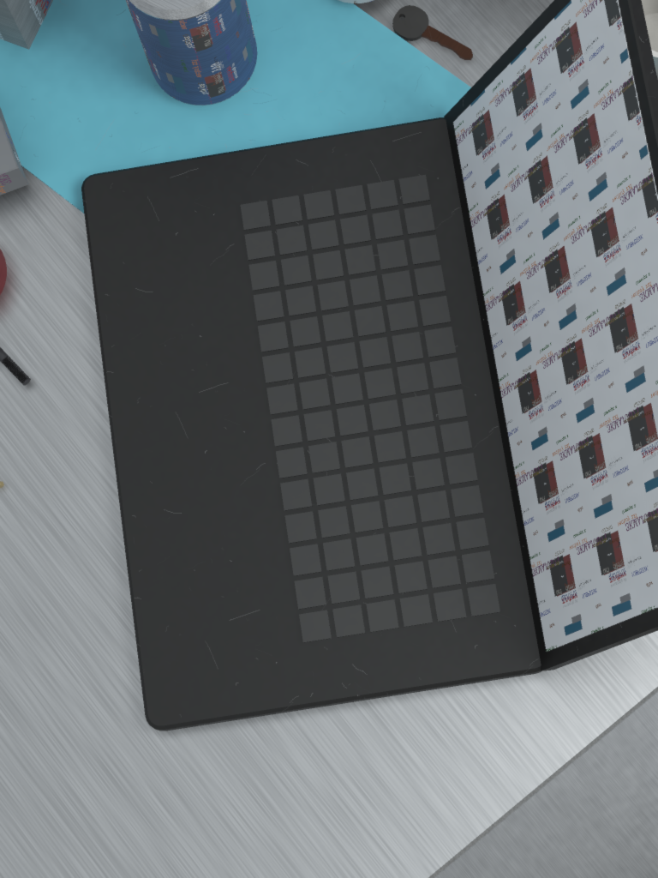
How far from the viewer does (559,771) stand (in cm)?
103.9

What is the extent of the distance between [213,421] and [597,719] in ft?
0.901

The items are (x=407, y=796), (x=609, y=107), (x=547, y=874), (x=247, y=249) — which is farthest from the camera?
(x=547, y=874)

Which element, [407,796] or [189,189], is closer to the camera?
[407,796]

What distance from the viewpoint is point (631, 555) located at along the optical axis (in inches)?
37.29

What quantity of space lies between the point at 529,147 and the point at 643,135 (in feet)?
0.373

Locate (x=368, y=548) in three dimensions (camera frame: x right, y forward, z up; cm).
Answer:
(2.2, 106.0, -6.1)

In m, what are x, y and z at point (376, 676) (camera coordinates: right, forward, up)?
(0.026, 1.043, -0.132)

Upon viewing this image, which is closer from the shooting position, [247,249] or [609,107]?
[609,107]

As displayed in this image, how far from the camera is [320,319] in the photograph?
1.096 metres

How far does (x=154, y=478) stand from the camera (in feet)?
3.541

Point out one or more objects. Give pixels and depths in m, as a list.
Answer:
- laptop (392,389): 1.082 m
- bolt (14,368): 1.108 m

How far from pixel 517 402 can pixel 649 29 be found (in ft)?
0.845

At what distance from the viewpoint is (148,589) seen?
1064 millimetres

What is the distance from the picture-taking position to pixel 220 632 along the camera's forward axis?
105.5 cm

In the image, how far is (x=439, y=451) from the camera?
1.072m

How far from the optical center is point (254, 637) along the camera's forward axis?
41.47 inches

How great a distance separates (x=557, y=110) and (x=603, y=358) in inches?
5.46
